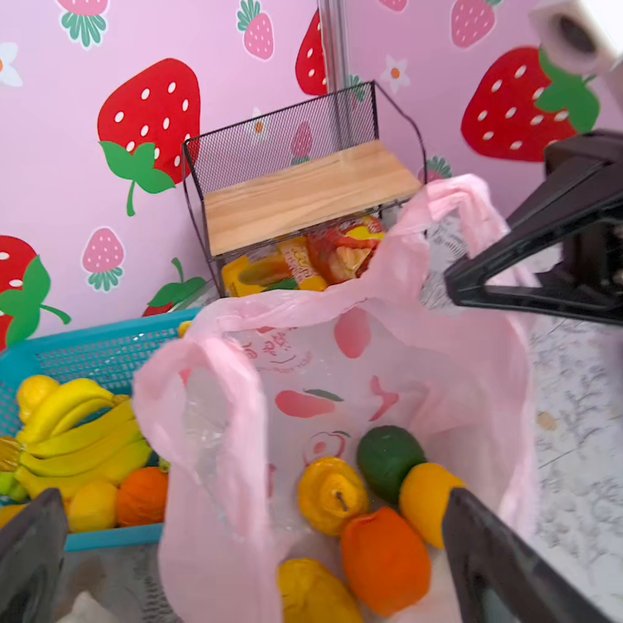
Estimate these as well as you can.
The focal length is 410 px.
(1) Seen from the wrist camera, if a straight sideways move brings the gripper against the dark green round fruit at pixel 388,456, which side of the dark green round fruit at pixel 388,456, right or left, stays untouched?
[A] right
[B] left
Solution: A
(2) Which direction, left or right, would the yellow pear travel in this view if relocated farther from the gripper on the same side?
[A] right
[B] left
Solution: A
